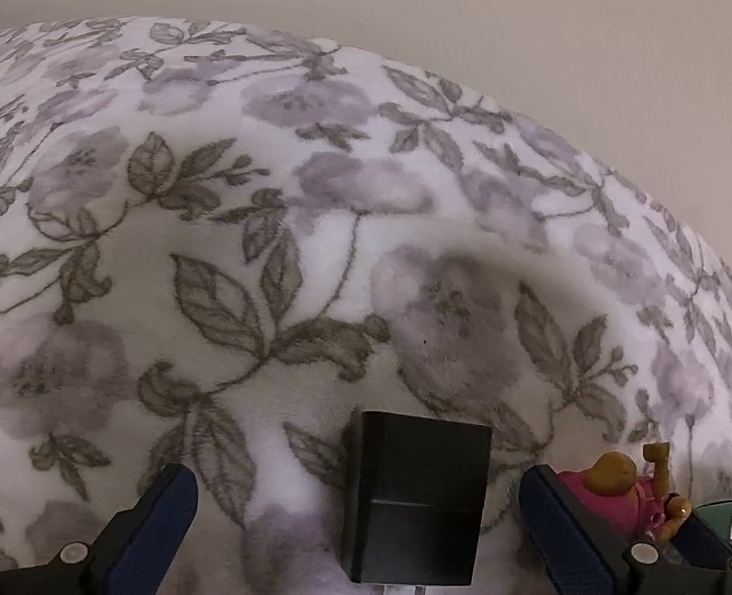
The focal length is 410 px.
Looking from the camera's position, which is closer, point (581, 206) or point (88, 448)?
point (88, 448)

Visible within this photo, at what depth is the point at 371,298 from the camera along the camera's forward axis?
16.5 centimetres

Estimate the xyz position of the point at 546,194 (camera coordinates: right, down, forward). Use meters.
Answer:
(0.109, -0.066, 0.225)

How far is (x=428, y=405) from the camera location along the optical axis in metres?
0.15

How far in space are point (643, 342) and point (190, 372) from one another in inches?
8.85

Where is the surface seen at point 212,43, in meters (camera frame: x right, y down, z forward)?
(-0.114, -0.201, 0.254)

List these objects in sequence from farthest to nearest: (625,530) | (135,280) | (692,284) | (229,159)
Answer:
(692,284) > (229,159) > (135,280) > (625,530)

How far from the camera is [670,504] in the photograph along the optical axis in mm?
124

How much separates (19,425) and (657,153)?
42.9cm

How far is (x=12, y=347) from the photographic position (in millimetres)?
123

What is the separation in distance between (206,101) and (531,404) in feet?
0.79

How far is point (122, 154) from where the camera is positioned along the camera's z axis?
183mm

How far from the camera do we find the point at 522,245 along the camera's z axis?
0.20 meters

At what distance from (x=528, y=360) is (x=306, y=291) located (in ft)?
0.33

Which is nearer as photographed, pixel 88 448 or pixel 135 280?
pixel 88 448

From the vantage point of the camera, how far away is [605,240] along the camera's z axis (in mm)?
219

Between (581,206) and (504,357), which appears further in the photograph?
(581,206)

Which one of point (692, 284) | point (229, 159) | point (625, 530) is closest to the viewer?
point (625, 530)

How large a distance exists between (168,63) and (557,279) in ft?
0.95

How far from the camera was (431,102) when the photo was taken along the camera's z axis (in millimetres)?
249

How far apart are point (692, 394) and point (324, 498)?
0.22 metres

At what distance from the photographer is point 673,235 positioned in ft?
0.82

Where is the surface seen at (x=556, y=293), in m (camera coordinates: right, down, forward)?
(0.095, -0.005, 0.188)
